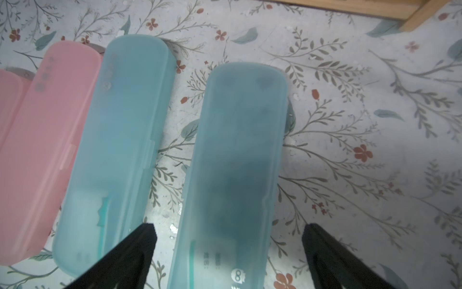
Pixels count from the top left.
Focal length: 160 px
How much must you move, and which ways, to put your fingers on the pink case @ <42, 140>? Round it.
I'd say 19 centimeters left, 2 centimeters up and 9 centimeters forward.
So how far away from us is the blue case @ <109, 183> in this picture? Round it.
Roughly 15 centimeters.
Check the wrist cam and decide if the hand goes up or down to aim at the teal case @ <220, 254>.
Direction: down.
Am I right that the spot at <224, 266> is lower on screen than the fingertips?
Yes.
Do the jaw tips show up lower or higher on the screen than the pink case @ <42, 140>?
In the image, the jaw tips appear lower than the pink case @ <42, 140>.
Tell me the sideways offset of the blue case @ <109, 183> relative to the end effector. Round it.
I'd say 11 centimeters left.
